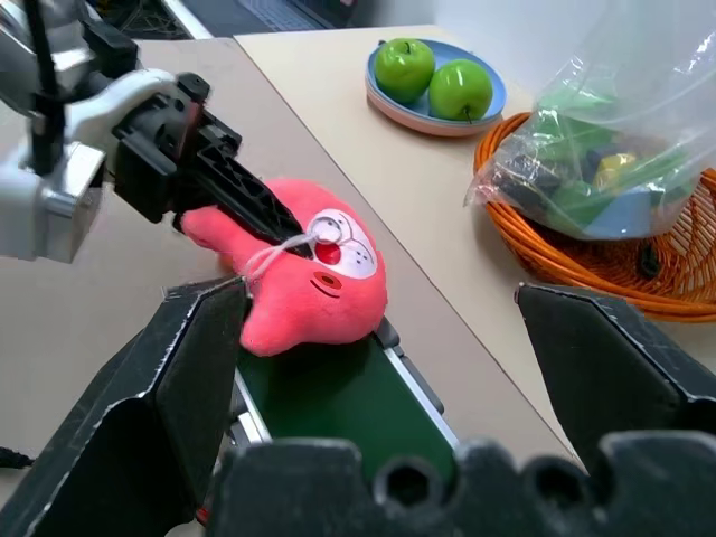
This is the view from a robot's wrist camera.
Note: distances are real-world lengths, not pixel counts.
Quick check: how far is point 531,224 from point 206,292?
~37.2 cm.
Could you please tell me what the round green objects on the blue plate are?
Green apples.
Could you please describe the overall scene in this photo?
A robot arm with a black gripper is holding a pink plush item above a green surface with metal edges. Nearby on the table are a plate of fruit and an orange wicker basket with a clear plastic bag of colourful items. Dark gripper jaws frame the lower part of the view.
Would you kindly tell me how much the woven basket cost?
I'm sorry, but the photo can't tell me the basket's price.
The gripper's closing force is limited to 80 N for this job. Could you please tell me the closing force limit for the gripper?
80 N.
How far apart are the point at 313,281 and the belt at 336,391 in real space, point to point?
~6.4 cm.
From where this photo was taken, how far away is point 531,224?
~39.7 cm.
